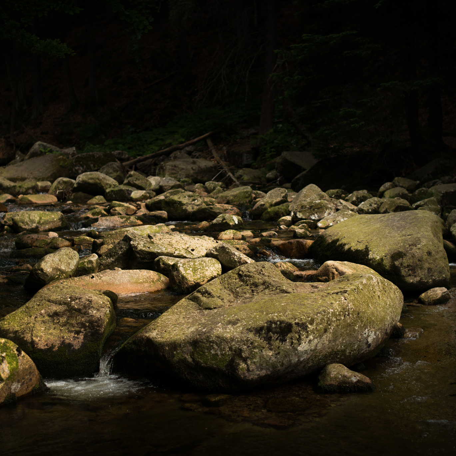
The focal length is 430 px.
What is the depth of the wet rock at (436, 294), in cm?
491.8
